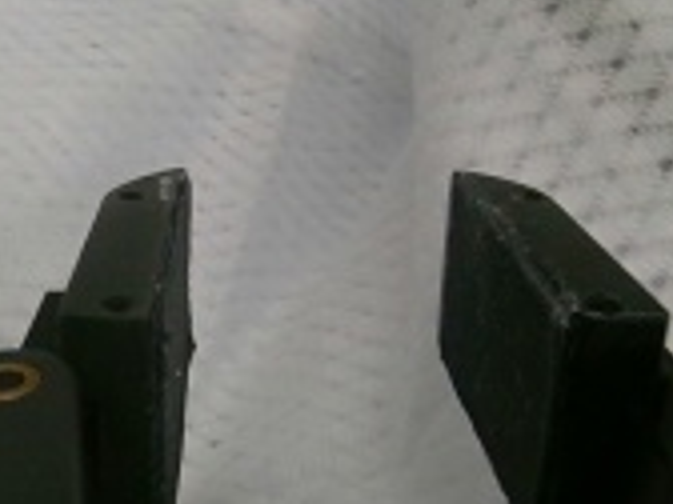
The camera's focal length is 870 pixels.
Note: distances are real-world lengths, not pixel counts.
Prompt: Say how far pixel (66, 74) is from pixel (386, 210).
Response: 3.2 inches

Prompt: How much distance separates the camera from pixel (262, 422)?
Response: 6.4 inches

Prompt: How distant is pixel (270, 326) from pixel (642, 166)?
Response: 3.0 inches

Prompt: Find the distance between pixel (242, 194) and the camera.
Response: 7.8 inches

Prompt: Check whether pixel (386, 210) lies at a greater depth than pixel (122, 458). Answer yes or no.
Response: yes

